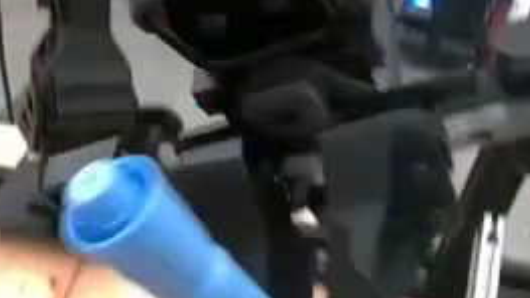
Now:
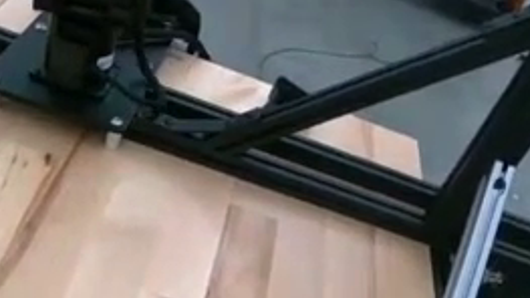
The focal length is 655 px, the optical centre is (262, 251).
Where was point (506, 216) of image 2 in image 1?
[506, 266]
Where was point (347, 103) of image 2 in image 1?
hidden
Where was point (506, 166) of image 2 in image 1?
[496, 217]
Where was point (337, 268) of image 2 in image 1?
out of view
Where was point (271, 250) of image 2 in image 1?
out of view
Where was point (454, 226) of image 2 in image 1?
[458, 284]
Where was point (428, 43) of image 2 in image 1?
hidden
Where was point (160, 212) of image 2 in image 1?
out of view
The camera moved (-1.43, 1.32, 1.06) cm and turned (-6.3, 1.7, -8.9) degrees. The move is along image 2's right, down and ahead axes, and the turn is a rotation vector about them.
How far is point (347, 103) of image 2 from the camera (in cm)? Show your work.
In image 1: hidden, so can't triangulate
Depth by eye ≈ 53.5 cm
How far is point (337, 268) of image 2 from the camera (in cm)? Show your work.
In image 1: out of view, so can't triangulate
Depth by eye ≈ 55.4 cm
